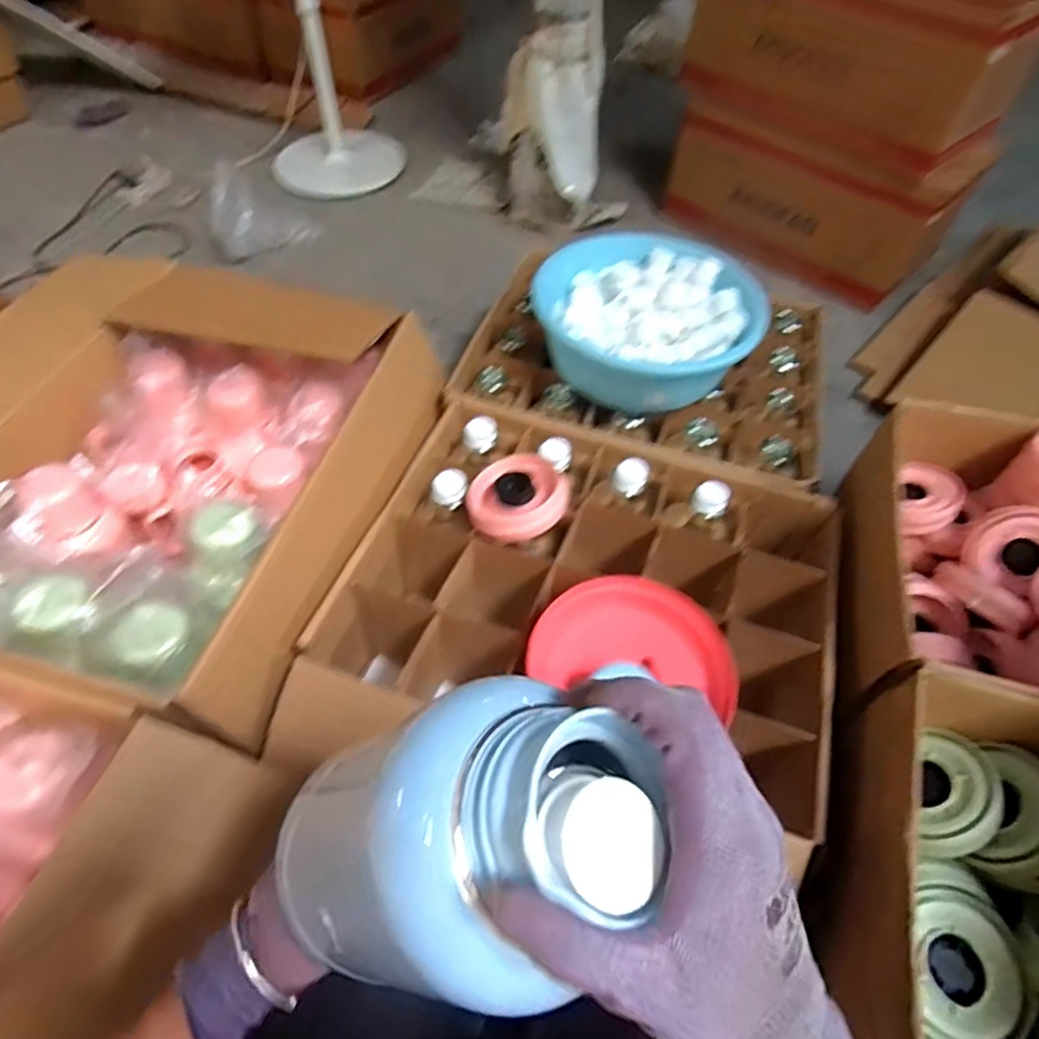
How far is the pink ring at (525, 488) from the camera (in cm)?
87.4
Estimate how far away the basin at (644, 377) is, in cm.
108.6
